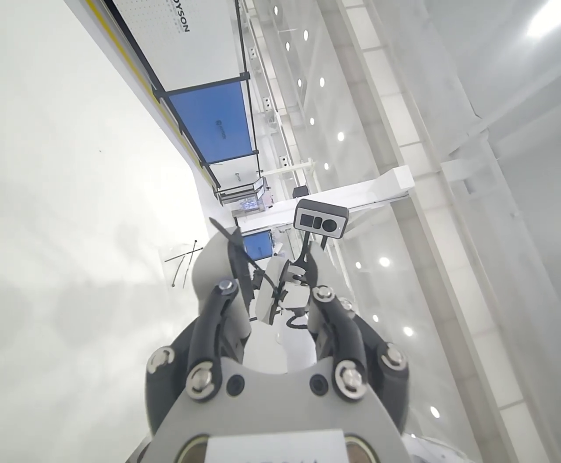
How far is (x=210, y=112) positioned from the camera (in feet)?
7.957

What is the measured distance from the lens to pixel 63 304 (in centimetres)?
17.2

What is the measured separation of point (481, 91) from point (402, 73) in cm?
191.0

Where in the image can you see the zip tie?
(251, 262)

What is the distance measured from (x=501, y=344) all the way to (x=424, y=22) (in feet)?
20.159

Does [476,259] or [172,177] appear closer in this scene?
[172,177]

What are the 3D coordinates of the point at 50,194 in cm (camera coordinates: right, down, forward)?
(-21.9, -4.9, 18.5)

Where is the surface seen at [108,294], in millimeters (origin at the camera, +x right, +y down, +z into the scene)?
(-194, 57, 223)

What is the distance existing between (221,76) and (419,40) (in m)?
4.563

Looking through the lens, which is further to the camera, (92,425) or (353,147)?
(353,147)

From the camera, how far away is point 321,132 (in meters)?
5.998

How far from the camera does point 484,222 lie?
11.293ft

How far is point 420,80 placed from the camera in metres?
4.040

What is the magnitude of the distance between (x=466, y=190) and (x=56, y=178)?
17.009 ft

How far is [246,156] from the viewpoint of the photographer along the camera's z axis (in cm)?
322.7

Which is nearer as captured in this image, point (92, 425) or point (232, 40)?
point (92, 425)

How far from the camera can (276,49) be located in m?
6.307

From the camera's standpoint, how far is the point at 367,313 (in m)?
5.650
